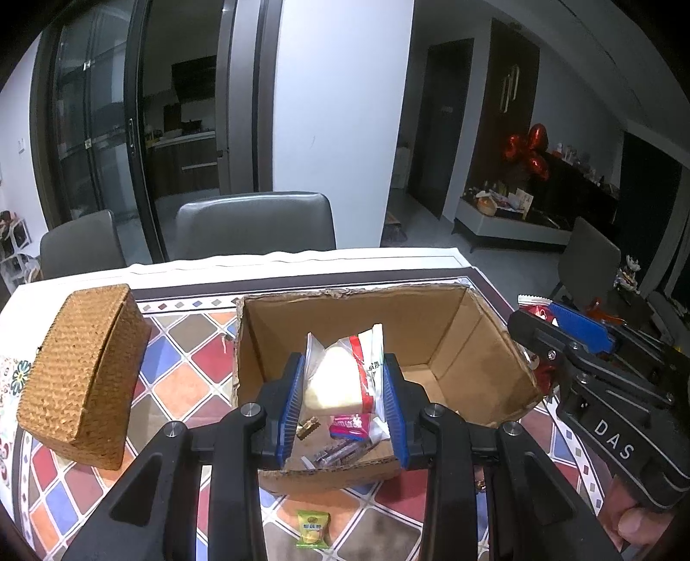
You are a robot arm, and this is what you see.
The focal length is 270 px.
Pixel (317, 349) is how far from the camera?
Close to 12.2cm.
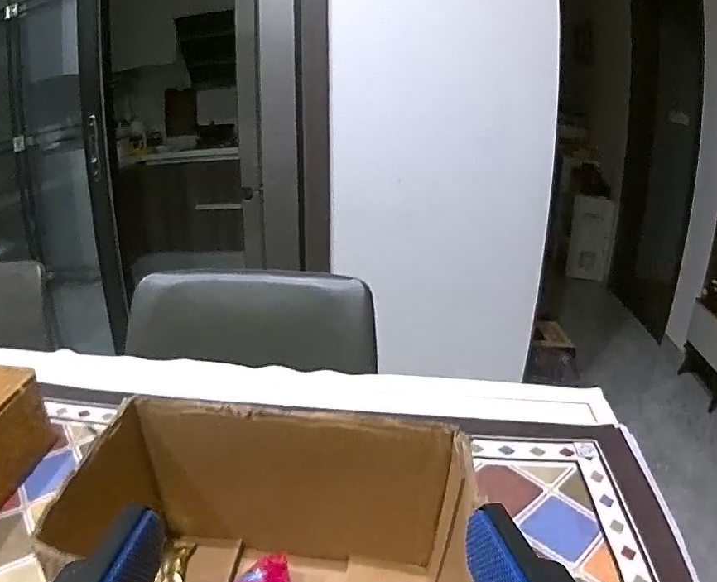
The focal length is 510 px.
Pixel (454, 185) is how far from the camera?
Close to 130.8cm.
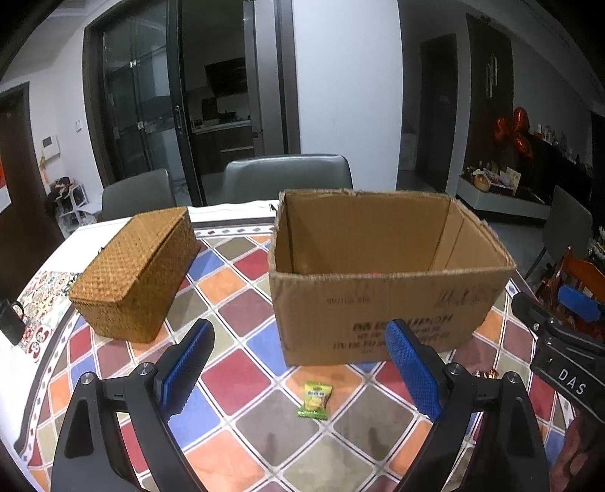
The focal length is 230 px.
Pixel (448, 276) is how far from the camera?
Close to 15.0cm.
